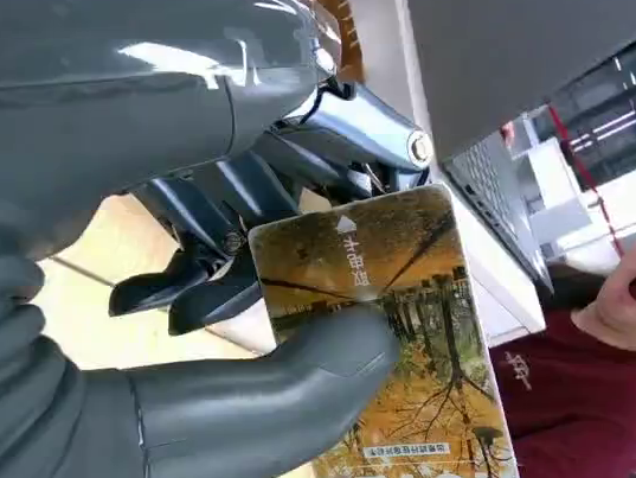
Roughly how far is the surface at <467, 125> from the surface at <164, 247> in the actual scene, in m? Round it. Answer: around 0.29 meters
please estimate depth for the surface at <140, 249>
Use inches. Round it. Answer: around 18 inches
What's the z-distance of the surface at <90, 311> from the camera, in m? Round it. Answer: around 0.40 meters
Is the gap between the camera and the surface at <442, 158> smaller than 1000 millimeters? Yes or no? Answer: yes
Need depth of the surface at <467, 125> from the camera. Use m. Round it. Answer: around 0.43 meters
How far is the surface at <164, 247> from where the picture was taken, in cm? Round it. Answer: around 48 centimeters
